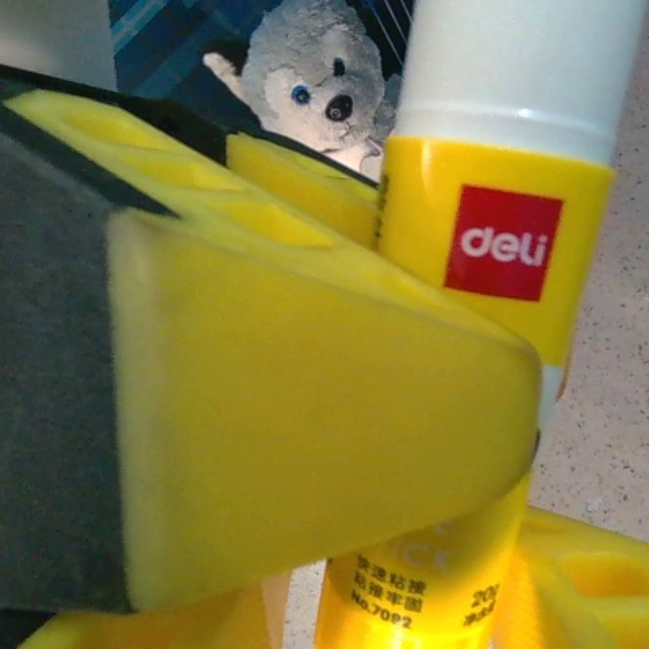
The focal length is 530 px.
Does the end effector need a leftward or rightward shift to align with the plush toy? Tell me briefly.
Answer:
Easy: left.
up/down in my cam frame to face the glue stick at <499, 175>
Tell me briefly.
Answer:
Shift up, then it points at the glue stick at <499, 175>.
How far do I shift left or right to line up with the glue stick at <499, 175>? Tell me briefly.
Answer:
10 millimetres to the right to line up with the glue stick at <499, 175>.
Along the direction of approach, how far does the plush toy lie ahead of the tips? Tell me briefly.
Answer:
Approximately 361 millimetres.
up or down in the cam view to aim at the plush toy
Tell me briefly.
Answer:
I'd say up.
